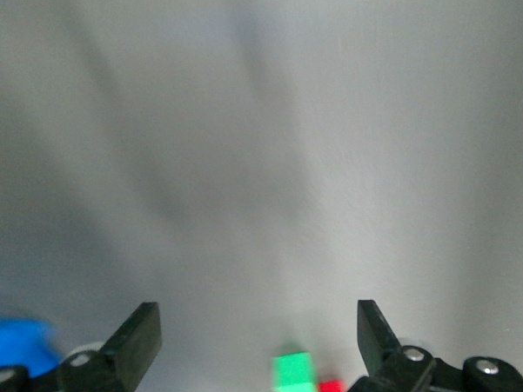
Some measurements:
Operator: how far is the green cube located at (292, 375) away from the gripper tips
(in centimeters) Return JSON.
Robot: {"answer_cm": 22.0}
